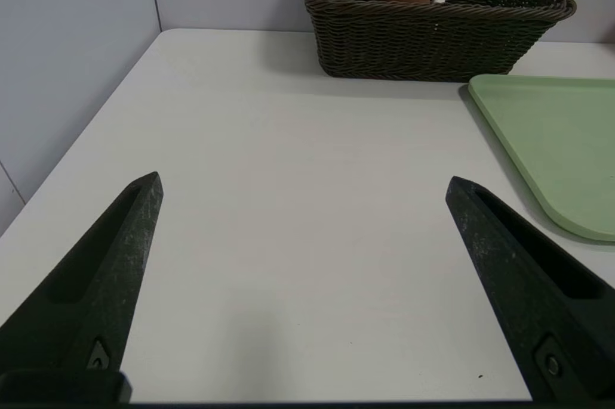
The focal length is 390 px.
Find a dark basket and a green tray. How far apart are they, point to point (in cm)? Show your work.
Dark basket: at (449, 41), depth ~ 43.5 cm
Green tray: at (574, 126), depth ~ 40.3 cm
Difference across the image ~ 15.7 cm
Depth difference = 43.5 - 40.3 = 3.2 cm
Distance = sqrt(difference across the image**2 + depth difference**2) = sqrt(15.7**2 + 3.2**2) = 16.0 cm
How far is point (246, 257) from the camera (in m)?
0.28
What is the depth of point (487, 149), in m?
0.38
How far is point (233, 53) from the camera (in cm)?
54.7
